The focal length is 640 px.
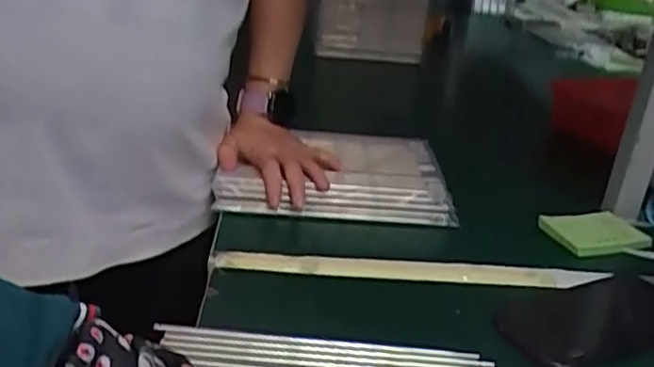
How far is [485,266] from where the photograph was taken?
62.0 cm

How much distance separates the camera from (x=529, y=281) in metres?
0.61

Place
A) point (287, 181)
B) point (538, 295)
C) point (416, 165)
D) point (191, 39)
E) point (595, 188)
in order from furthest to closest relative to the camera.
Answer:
point (595, 188), point (416, 165), point (287, 181), point (538, 295), point (191, 39)

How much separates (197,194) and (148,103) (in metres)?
0.18

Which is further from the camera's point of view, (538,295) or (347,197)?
(347,197)

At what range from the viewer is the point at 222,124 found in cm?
71.6

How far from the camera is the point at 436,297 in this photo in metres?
0.58

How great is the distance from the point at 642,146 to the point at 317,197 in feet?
1.17

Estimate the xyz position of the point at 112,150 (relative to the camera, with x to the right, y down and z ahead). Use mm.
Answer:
(-176, -27, 525)

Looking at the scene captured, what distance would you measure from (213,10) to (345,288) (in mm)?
266

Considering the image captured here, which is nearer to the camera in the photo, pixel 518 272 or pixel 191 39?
pixel 191 39

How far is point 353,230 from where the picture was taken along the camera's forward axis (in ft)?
2.25

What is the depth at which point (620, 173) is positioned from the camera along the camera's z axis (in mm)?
725

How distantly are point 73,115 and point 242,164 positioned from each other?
23.2 cm

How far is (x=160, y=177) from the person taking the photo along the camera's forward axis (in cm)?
59.3

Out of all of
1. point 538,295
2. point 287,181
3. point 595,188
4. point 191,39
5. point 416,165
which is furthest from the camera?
point 595,188

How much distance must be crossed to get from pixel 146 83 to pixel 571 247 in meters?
0.45

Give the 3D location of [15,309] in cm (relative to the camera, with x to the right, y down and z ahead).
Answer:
(-10.6, 4.3, 21.8)

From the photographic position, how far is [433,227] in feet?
2.27

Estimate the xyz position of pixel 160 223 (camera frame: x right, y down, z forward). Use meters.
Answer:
(-0.164, 0.039, 0.632)

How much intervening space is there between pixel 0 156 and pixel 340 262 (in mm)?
305

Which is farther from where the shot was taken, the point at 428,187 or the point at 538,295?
the point at 428,187

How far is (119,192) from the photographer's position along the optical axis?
1.846 feet
